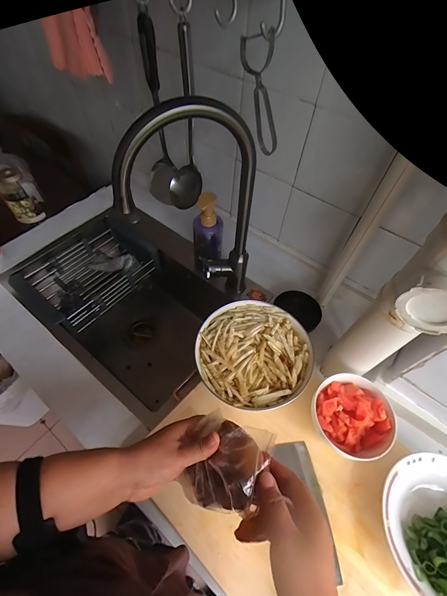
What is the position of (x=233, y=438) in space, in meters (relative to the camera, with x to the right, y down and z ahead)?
(0.012, 0.168, 0.340)

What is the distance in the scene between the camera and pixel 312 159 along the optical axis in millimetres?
568

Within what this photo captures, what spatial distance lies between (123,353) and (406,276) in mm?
725

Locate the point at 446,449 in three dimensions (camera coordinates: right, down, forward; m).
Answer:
(0.418, 0.284, 0.534)

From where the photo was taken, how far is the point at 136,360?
79.4 cm

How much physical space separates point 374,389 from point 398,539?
8.12 inches

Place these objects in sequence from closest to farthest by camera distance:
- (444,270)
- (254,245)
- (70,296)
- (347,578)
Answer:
(444,270) → (347,578) → (70,296) → (254,245)

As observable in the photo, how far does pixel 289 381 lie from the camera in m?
0.464

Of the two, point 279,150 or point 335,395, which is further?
point 279,150

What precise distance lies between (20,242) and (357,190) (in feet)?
2.642

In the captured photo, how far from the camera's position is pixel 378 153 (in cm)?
49.0

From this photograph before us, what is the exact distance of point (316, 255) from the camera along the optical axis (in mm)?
699

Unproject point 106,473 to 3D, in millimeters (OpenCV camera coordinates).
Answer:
(-126, 189, 308)

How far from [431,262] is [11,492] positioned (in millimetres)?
488

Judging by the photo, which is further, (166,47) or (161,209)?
(161,209)

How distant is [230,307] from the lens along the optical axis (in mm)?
545

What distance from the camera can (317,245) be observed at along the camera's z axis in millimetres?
683

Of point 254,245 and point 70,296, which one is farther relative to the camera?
point 254,245

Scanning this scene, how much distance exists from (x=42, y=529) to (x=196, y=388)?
28.8 cm

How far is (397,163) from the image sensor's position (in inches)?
16.75

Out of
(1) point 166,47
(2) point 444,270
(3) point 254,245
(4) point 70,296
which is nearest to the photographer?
(2) point 444,270

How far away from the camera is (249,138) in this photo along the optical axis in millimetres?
414

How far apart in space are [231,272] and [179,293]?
0.266 m
